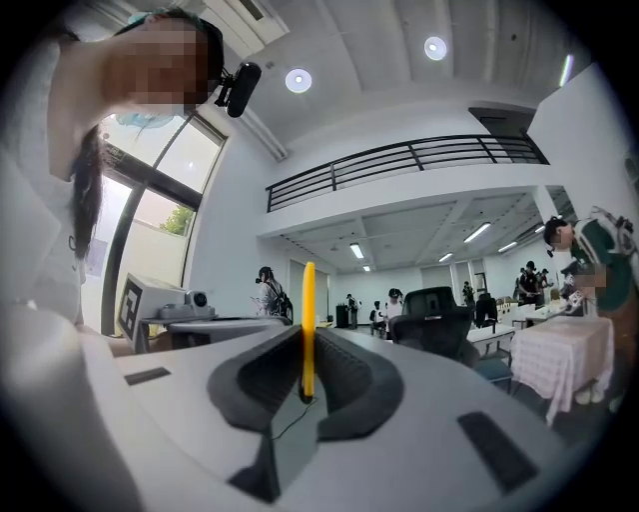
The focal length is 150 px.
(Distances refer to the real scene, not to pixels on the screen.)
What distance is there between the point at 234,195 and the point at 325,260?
3768mm

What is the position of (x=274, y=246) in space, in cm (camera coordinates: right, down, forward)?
(-89.9, -21.4, 340.0)

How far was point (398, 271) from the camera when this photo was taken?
536.2cm

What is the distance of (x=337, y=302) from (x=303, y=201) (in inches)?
179.93

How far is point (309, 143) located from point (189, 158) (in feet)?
9.01

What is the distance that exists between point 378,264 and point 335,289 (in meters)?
2.01

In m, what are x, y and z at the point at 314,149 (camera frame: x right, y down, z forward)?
(0.019, -2.550, 3.192)

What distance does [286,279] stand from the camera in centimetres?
368.8

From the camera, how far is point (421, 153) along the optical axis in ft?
6.75

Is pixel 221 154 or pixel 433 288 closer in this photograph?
pixel 433 288

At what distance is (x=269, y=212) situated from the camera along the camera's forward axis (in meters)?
3.19

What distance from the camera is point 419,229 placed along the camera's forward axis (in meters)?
3.18

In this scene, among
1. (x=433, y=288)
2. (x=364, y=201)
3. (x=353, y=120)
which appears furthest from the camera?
(x=353, y=120)

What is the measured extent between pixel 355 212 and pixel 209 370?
7.744 feet

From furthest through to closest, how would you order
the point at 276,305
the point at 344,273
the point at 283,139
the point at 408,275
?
1. the point at 344,273
2. the point at 408,275
3. the point at 283,139
4. the point at 276,305

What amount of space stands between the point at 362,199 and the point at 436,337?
6.462ft

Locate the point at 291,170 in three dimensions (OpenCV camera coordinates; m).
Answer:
(-0.533, -2.050, 3.333)

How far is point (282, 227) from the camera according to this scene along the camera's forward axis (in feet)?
8.93

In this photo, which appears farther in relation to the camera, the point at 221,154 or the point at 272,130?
the point at 272,130

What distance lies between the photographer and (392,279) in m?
5.39

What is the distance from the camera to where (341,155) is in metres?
2.78

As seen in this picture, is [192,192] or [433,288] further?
[192,192]

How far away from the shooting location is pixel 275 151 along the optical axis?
3.44 m
